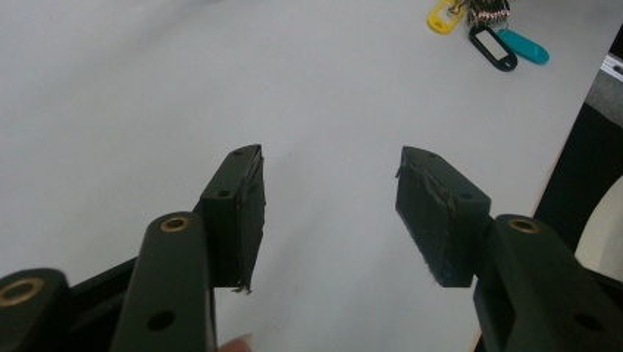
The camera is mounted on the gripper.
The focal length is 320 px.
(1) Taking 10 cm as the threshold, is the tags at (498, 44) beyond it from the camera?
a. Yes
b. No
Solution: a
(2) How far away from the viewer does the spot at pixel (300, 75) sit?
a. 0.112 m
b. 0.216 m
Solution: b
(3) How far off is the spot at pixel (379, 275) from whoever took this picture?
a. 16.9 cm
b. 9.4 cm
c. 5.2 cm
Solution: a
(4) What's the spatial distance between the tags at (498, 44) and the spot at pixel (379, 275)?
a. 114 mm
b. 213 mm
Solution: b
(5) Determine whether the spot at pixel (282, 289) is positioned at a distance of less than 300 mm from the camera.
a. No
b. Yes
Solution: b
